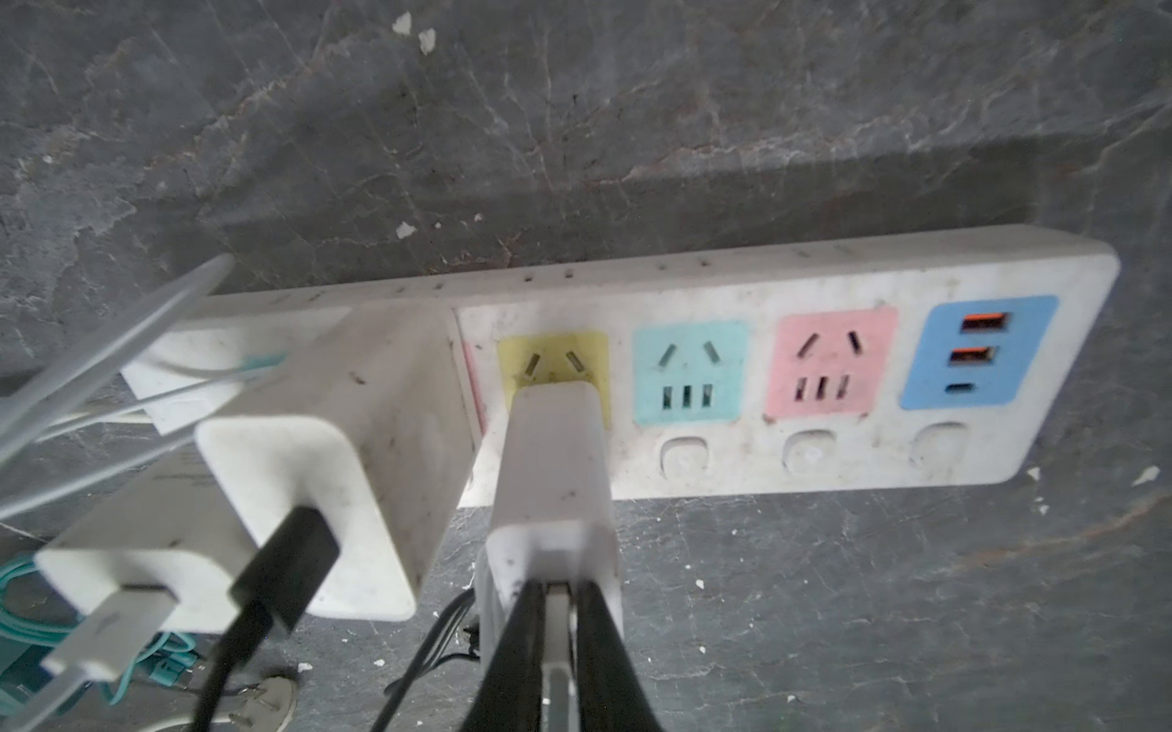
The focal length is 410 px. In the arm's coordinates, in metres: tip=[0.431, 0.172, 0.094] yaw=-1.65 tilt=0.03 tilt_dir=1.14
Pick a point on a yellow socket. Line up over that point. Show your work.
Yellow socket: at (593, 354)
Spot straight below the gripper: (567, 600)
Gap right in the picture ≈ 0.005 m
Gap up in the picture ≈ 0.036 m
Picture right, in the arm's axes = (cos(yaw), sin(yaw)) = (cos(-1.65), sin(-1.65)) = (-0.079, -0.997)
Picture up, in the arm's axes = (-sin(yaw), cos(yaw)) = (0.997, -0.079)
Move = gap right * picture right + gap up * picture up = 0.005 * (-0.079, -0.997) + 0.036 * (0.997, -0.079) = (0.035, -0.008) m
Goal = tip + move = (0.431, 0.172) + (0.035, -0.008) = (0.466, 0.164) m
Length of the move = sqrt(0.035^2 + (-0.008)^2) = 0.036 m
Lined up before the move (within 0.02 m)? 0.036 >= 0.02, so no
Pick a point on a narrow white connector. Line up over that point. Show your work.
Narrow white connector: at (553, 639)
Spot straight below the gripper: (567, 600)
Gap right in the picture ≈ -0.003 m
Gap up in the picture ≈ 0.010 m (measured in the arm's xy plane; from this camera angle, the point appears below the landing spot)
Picture right, in the arm's axes = (cos(yaw), sin(yaw)) = (cos(-1.65), sin(-1.65)) = (-0.079, -0.997)
Picture up, in the arm's axes = (-sin(yaw), cos(yaw)) = (0.997, -0.079)
Move = gap right * picture right + gap up * picture up = -0.003 * (-0.079, -0.997) + 0.010 * (0.997, -0.079) = (0.010, 0.002) m
Goal = tip + move = (0.431, 0.172) + (0.010, 0.002) = (0.441, 0.174) m
Length of the move = sqrt(0.010^2 + 0.002^2) = 0.010 m
Lined up before the move (within 0.02 m)? 0.010 < 0.02, so yes
